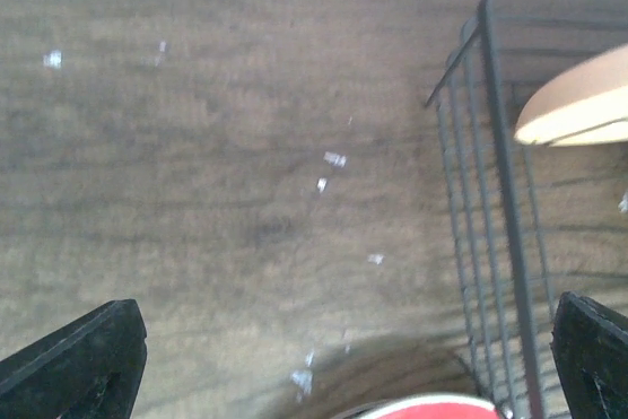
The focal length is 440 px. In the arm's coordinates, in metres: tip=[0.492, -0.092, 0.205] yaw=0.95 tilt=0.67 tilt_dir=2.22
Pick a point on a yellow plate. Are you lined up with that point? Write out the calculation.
Yellow plate: pixel (624, 97)
Going straight down, the gripper lands at: (278, 277)
Gap right in the image ≈ 0.146 m
Gap up in the image ≈ 0.085 m
Image right, in the arm's axes = (cos(yaw), sin(yaw)) = (cos(0.95), sin(0.95)) = (0.582, 0.813)
Image up, in the arm's axes = (-sin(yaw), cos(yaw)) = (-0.813, 0.582)
Move = gap right × image right + gap up × image up = 0.146 × (0.582, 0.813) + 0.085 × (-0.813, 0.582) = (0.016, 0.168) m
Target = tip + move = (0.492, -0.092) + (0.016, 0.168) = (0.508, 0.076) m
Length of the move = √(0.016² + 0.168²) = 0.169 m
Lined up (within 0.02 m)? 0.169 ≥ 0.02, so no
